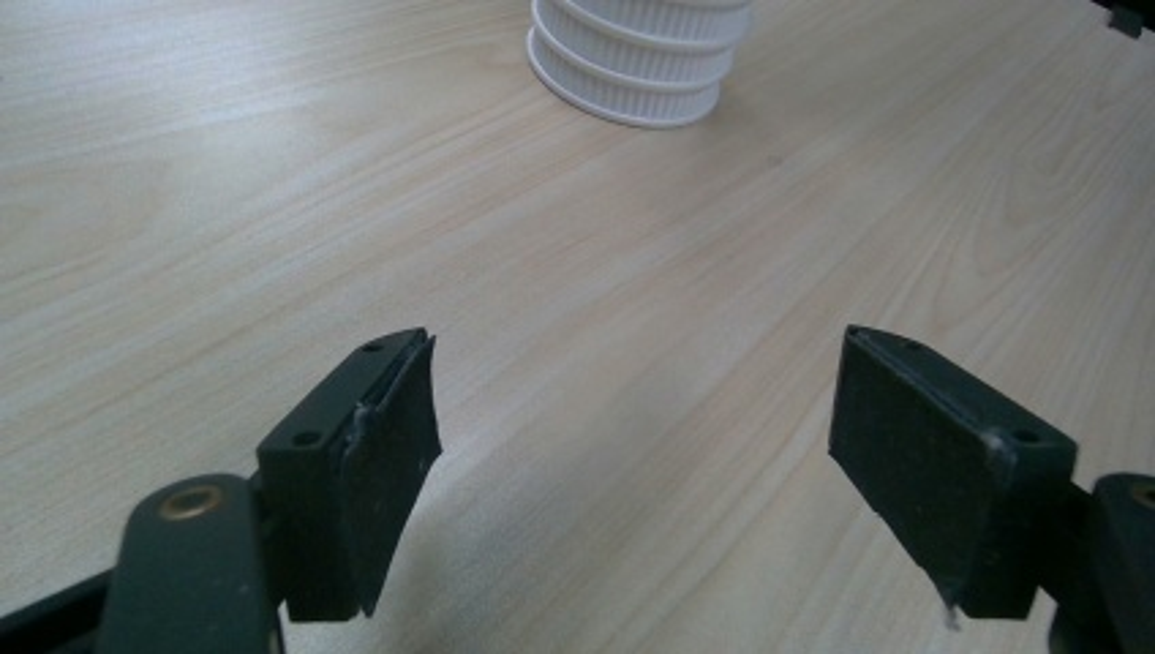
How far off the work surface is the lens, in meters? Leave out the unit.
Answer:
0.123
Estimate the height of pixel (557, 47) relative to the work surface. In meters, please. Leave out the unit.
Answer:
0.018
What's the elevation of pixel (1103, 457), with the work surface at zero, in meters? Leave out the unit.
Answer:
0.000
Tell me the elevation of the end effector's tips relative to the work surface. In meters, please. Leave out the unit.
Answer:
0.032
